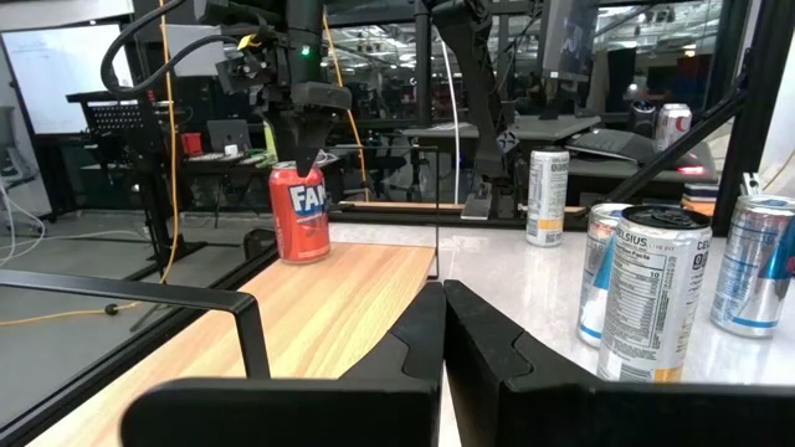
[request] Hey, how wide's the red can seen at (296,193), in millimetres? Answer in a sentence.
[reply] A gripper closing on the red can seen at (296,193) needs an opening of about 63 mm.
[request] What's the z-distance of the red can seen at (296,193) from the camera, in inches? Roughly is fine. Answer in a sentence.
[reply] Relative to the camera, the red can seen at (296,193) sits at a depth of 18 in.
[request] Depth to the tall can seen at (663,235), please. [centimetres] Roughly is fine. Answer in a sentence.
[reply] The camera sees the tall can seen at (663,235) at a depth of 26 cm.
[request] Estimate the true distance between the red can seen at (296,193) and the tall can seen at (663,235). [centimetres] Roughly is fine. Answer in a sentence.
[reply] A string stretched from the red can seen at (296,193) to the tall can seen at (663,235) would measure 36 cm.
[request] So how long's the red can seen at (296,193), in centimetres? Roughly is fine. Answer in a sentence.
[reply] The object referred to as the red can seen at (296,193) is roughly 12 cm long.
